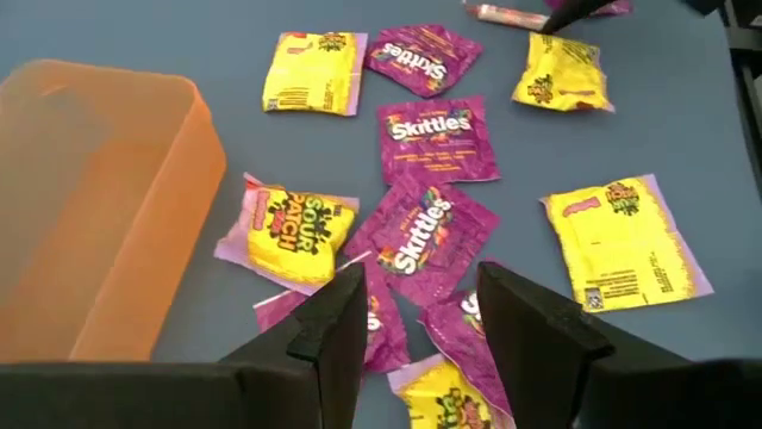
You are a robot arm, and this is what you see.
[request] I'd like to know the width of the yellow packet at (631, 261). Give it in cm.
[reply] approx. 7.3 centimeters
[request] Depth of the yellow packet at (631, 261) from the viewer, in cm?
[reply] approx. 23.7 centimeters
